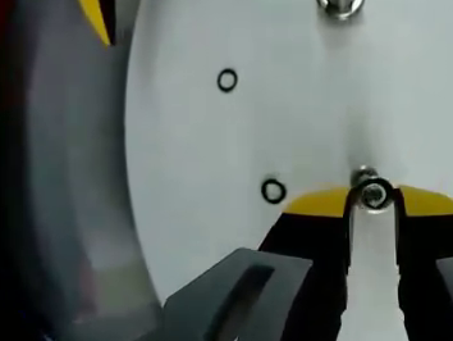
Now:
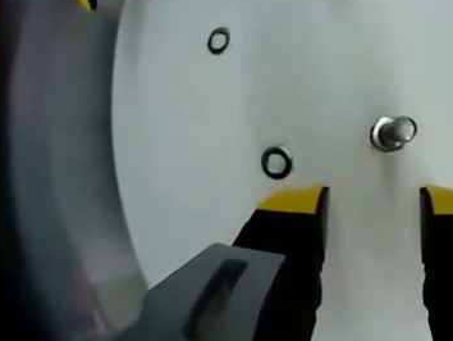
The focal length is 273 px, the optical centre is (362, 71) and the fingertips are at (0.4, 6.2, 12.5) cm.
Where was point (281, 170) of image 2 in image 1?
[278, 196]
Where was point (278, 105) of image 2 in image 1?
[276, 144]
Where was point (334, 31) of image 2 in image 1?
[329, 85]
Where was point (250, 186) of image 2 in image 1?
[250, 210]
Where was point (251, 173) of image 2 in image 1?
[251, 199]
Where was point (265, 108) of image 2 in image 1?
[265, 145]
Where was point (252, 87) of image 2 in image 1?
[255, 126]
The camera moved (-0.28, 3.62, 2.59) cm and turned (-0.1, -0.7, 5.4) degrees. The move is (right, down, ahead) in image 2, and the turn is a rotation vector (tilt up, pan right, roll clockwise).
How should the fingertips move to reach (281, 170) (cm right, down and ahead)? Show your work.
Same point in image 1: (278, 196)
Lens distortion: too large to triangulate
Estimated depth ≈ 14.3 cm
Right of the camera ≈ -4.5 cm
Down from the camera ≈ 5.6 cm
From the fingertips = (right, down, depth) − fingertips = (-4.5, 5.6, 14.3) − (0.4, 6.2, 12.5) = (-4.9, -0.6, 1.8) cm
Is that point where the fingertips would close? no
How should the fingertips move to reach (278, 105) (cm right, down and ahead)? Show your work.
Same point in image 1: (276, 144)
Lens distortion: too large to triangulate
Estimated depth ≈ 15.4 cm
Right of the camera ≈ -4.9 cm
Down from the camera ≈ 2.0 cm
From the fingertips = (right, down, depth) − fingertips = (-4.9, 2.0, 15.4) − (0.4, 6.2, 12.5) = (-5.3, -4.2, 2.9) cm
Is that point where the fingertips would close? no
